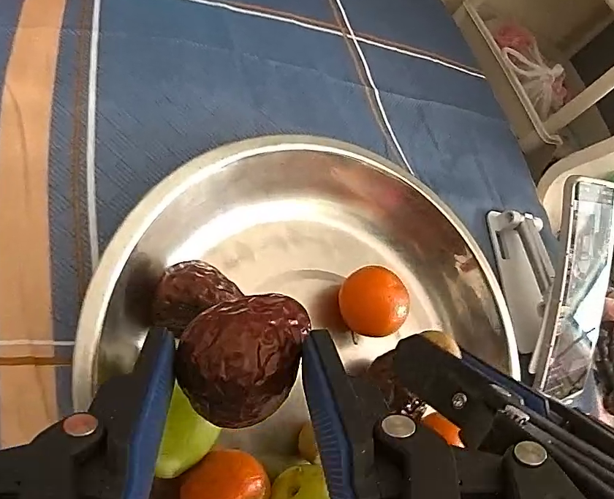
Is the wrinkled red date seen at x=237, y=369 in front of the steel bowl seen at x=285, y=175, as seen from the camera? (yes/no)
Answer:
Yes.
camera to pixel x=226, y=328 distance pls
(in centimeters)
Answer:
Pixel x=226, y=328 sits 11.5 cm from the camera.
camera to pixel x=40, y=353 distance pls
(in centimeters)
Answer:
The distance between the lens and pixel x=40, y=353 is 15.4 cm.
I'm checking: pixel x=229, y=172 further than 8 cm from the camera? (yes/no)
Answer:
Yes.
